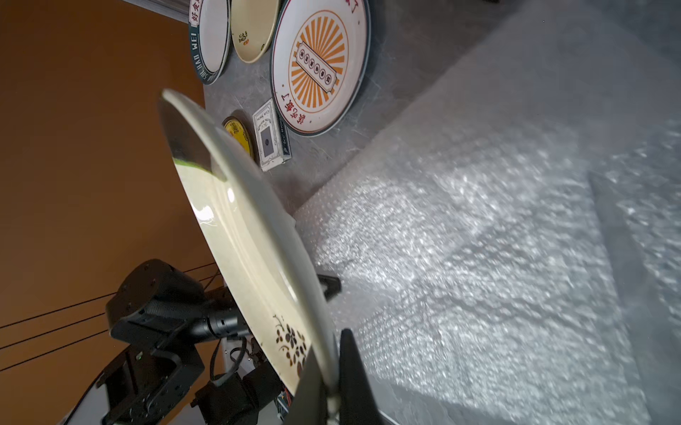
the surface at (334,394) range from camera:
7 cm
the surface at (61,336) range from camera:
48 cm
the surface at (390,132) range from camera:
26 cm
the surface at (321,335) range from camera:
7 cm
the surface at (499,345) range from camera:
21 cm
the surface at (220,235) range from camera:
18 cm
